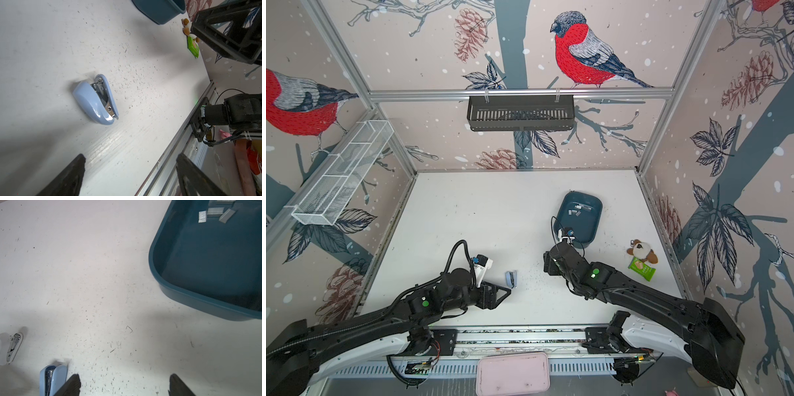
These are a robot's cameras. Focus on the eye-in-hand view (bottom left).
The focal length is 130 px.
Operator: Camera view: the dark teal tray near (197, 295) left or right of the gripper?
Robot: Right.
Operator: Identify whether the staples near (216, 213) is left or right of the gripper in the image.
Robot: Right.
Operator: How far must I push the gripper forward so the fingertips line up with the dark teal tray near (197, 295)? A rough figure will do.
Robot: About 6 centimeters.
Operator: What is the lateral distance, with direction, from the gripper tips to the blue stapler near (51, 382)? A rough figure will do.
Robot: Left 11 centimeters.
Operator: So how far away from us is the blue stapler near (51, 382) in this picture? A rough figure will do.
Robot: About 20 centimeters.
